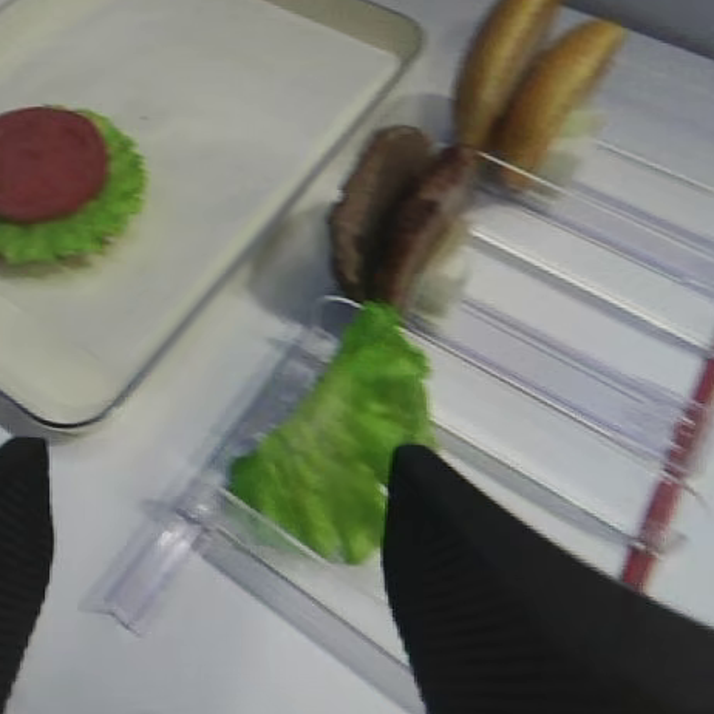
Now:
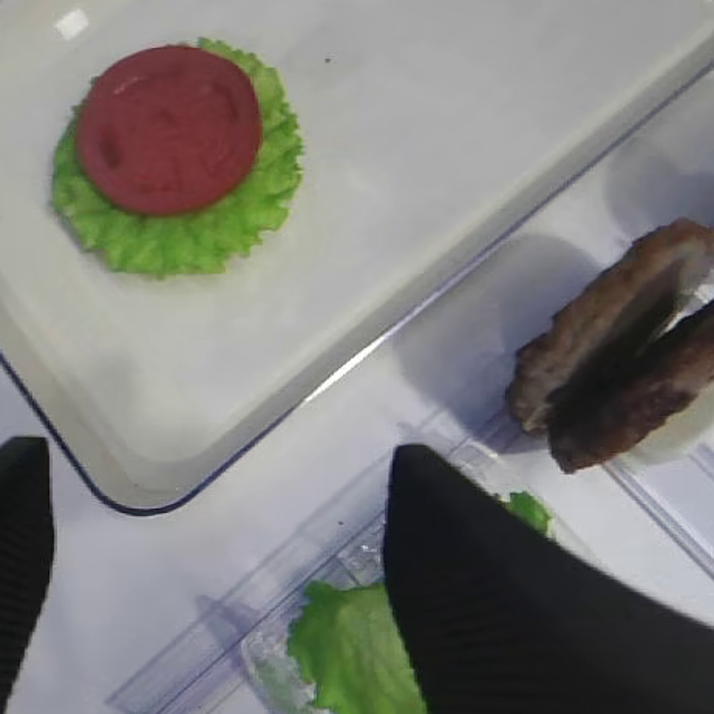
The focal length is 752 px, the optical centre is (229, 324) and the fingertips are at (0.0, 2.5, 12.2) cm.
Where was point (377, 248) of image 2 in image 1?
[216, 224]
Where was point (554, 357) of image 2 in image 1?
[349, 208]
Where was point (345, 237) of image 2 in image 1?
[190, 222]
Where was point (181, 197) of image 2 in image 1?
[57, 201]
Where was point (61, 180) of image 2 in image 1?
out of view
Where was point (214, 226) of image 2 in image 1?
[86, 221]
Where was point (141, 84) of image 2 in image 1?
[5, 136]
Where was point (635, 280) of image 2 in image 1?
[380, 148]
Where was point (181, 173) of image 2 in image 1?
[53, 187]
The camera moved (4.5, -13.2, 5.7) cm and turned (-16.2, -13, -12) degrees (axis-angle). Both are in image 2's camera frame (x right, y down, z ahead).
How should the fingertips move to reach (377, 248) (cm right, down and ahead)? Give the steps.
Same point in image 1: (216, 224)
Lens distortion: small
Without the rotation = (216, 224) rotated by (16.2, 13, 12) degrees = (443, 6)
Parallax in y = 6 − 248 = -242 px
Pixels from centre = 6 − 324 = -318 px
Depth = (focal length × move down − pixels from centre × move ahead) ÷ parallax = (752 × (-13.2) − (-318) × 5.7) ÷ (-242) = (-9926.4 − (-1812.6)) ÷ (-242) = -8113.8 ÷ (-242) = 33.5 cm
Right of the camera = (x − centre x) × depth ÷ focal length = (377 − 229) × 33.5 ÷ 752 = 6.6 cm
Down from the camera = (y − centre y) × depth ÷ focal length = (248 − 324) × 33.5 ÷ 752 = -3.4 cm
From the fingertips = (right, down, depth) − fingertips = (6.6, -3.4, 33.5) − (0.0, 2.5, 12.2) = (6.6, -5.9, 21.3) cm
Is that point where the fingertips would close? no
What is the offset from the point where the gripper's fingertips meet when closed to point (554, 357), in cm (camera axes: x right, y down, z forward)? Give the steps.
Same point in image 1: (349, 208)
Lens distortion: small
Without the rotation = (349, 208) rotated by (16.2, 13, 12) degrees = (604, 10)
Parallax in y = 10 − 357 = -347 px
Pixels from centre = 10 − 324 = -314 px
Depth = (focal length × move down − pixels from centre × move ahead) ÷ parallax = (752 × (-13.2) − (-314) × 5.7) ÷ (-347) = (-9926.4 − (-1789.8)) ÷ (-347) = -8136.6 ÷ (-347) = 23.4 cm
Right of the camera ≈ 10.0 cm
Down from the camera ≈ 1.0 cm
From the fingertips = (right, down, depth) − fingertips = (10.0, 1.0, 23.4) − (0.0, 2.5, 12.2) = (10.0, -1.5, 11.2) cm
Is that point where the fingertips would close? no
